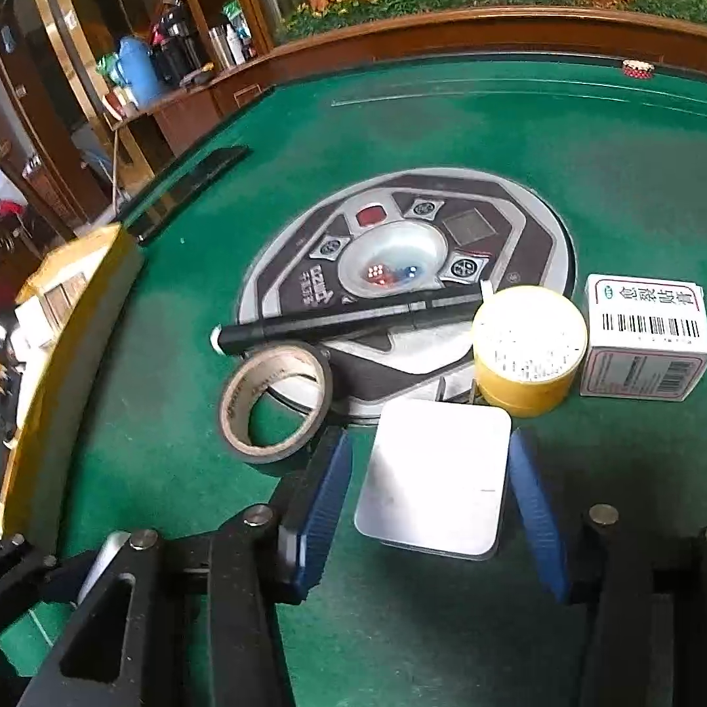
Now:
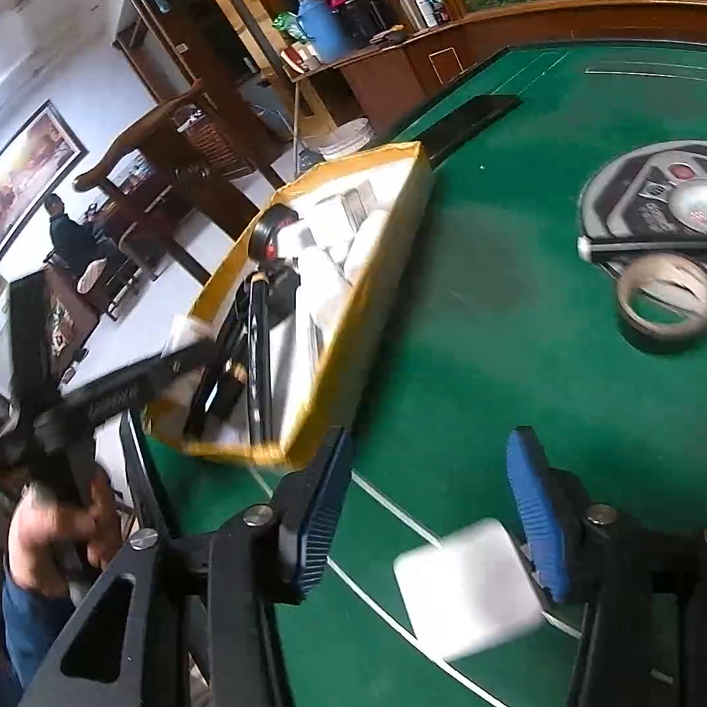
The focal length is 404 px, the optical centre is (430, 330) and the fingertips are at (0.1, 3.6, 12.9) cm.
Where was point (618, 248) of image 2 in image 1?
[249, 338]
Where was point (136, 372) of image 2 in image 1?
out of view
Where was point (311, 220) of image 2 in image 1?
[22, 326]
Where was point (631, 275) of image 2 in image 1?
[240, 377]
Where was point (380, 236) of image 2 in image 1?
[55, 347]
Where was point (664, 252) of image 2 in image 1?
[287, 340]
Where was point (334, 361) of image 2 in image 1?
[15, 489]
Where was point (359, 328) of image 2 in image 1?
[39, 449]
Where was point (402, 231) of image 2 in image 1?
[84, 334]
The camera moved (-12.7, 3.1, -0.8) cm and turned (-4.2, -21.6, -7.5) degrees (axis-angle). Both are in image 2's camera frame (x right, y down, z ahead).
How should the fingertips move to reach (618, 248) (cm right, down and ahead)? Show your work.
In image 1: (249, 338)
Lens distortion: too large to triangulate
Depth ~ 21.9 cm
Right of the camera ~ 11.2 cm
Down from the camera ~ -4.9 cm
From the fingertips = (right, down, depth) - fingertips = (11.2, -4.9, 21.9) - (0.1, 3.6, 12.9) = (11.1, -8.5, 9.0) cm
Between the fingers? no
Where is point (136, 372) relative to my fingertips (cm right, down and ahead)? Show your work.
In image 1: out of view, so can't triangulate
Depth ~ 19.6 cm
Right of the camera ~ -17.9 cm
Down from the camera ~ 2.5 cm
From the fingertips = (right, down, depth) - fingertips = (-17.9, 2.5, 19.6) - (0.1, 3.6, 12.9) = (-18.0, -1.1, 6.7) cm
Between the fingers? no
